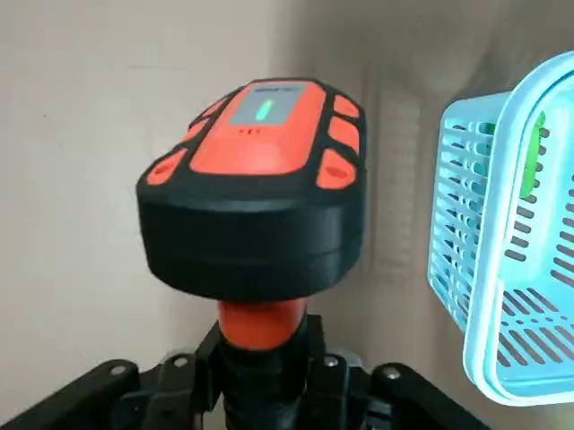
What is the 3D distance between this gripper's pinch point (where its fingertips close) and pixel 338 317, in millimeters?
370

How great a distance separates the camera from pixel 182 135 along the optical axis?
1.343 ft

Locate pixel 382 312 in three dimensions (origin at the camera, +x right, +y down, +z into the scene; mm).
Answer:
(137, 135, 508)

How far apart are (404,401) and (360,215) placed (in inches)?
1.94

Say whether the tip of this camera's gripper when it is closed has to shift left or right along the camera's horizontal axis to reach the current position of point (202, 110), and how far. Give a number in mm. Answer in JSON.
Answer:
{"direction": "left", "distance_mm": 91}

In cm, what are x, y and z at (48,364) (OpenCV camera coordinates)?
(-34.5, 20.8, 49.6)

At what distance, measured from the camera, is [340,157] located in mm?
95

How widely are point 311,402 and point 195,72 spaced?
385 mm

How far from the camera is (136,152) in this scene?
411 mm

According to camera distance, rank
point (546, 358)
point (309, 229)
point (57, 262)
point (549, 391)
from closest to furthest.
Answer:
point (309, 229), point (549, 391), point (546, 358), point (57, 262)

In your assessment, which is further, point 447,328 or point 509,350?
point 447,328

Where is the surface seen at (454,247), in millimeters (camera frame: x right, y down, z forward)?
(189, 32, 394)

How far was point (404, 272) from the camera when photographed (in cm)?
49.0

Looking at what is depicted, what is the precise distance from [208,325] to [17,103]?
1.166 ft

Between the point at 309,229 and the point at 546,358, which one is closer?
the point at 309,229

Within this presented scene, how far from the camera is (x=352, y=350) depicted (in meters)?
0.53

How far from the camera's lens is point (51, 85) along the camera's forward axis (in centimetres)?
38.1

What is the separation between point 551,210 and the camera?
0.47 metres

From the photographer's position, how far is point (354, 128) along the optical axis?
116 millimetres

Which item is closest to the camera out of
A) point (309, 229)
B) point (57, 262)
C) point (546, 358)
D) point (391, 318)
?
point (309, 229)

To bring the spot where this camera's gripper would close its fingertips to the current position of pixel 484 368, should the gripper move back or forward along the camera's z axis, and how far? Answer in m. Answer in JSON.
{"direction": "forward", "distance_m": 0.165}

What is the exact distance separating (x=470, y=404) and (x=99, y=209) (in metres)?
0.65

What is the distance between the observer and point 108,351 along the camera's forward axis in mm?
496

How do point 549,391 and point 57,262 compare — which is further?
point 57,262

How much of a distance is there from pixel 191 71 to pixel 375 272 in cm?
34.7

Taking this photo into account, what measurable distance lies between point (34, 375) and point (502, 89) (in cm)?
74.0

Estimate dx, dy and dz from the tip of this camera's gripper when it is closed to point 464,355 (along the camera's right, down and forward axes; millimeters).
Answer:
(179, 81, 180)
